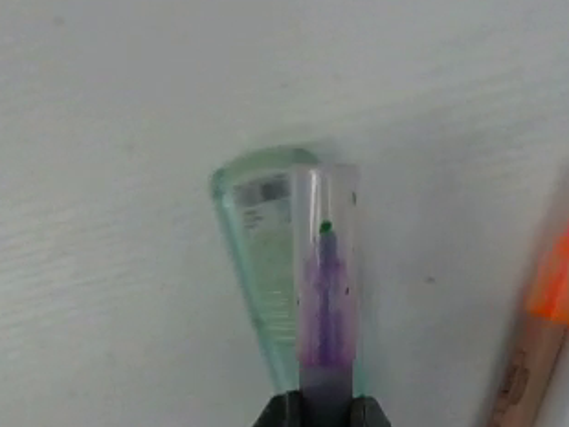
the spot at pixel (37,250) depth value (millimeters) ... 203
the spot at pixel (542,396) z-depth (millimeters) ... 181
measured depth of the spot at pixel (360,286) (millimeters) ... 189
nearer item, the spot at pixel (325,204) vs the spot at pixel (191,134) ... spot at pixel (325,204)
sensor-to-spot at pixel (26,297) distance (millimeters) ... 204
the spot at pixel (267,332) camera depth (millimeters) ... 192
